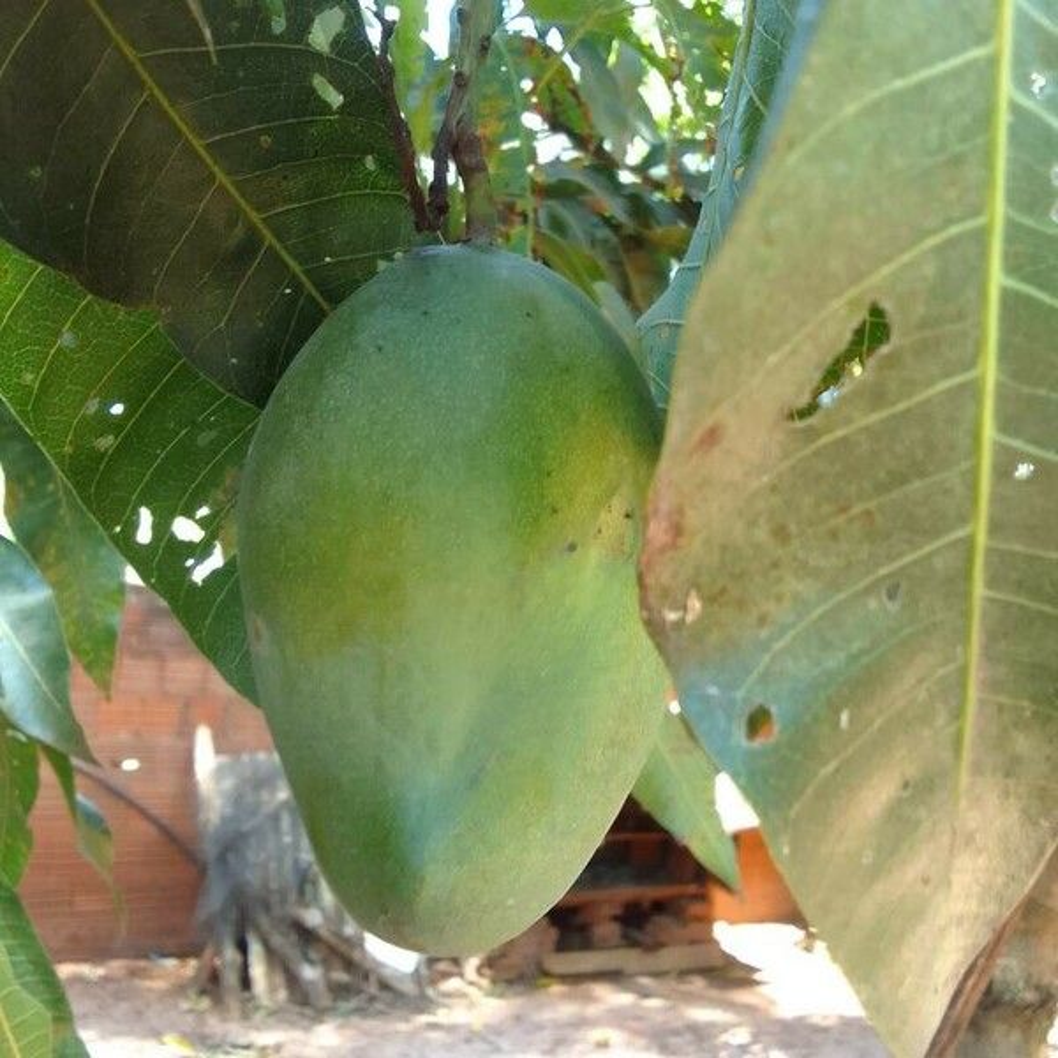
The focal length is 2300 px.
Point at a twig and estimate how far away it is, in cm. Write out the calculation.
Location: (401, 131)
Edge pixels: (379, 16), (422, 230)
Span in the image = √((422 - 379)² + (230 - 16)²) = 218 px
True span ≈ 4.1 cm
Depth = focal length × true span / span in the image = 2300 × 4.1 / 218 = 43.3 cm
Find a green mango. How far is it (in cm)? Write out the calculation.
Location: (455, 591)
Edge pixels: (450, 951), (455, 247)
Span in the image = √((455 - 450)² + (951 - 247)²) = 704 px
True span ≈ 12.3 cm
Depth = focal length × true span / span in the image = 2300 × 12.3 / 704 = 40.2 cm
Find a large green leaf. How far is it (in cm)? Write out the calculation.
Location: (686, 797)
Edge pixels: (658, 730), (732, 887)
Span in the image = √((732 - 658)² + (887 - 730)²) = 174 px
True span ≈ 3.9 cm
Depth = focal length × true span / span in the image = 2300 × 3.9 / 174 = 51.6 cm
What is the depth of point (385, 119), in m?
0.434
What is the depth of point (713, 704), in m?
0.387
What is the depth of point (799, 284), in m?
0.382
